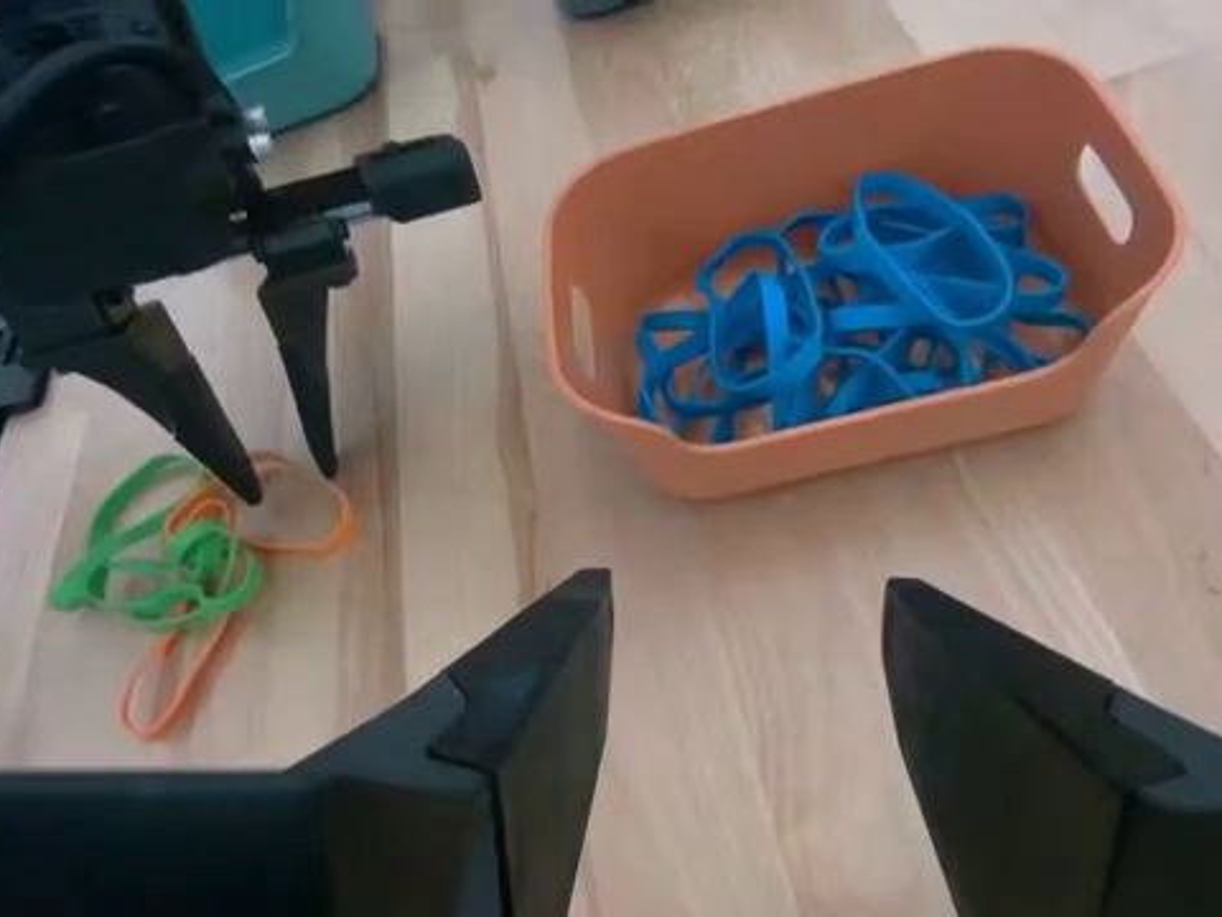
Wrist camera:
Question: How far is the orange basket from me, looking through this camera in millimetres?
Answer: 245mm

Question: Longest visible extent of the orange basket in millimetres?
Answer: 155mm

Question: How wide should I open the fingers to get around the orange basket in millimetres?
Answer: 110mm

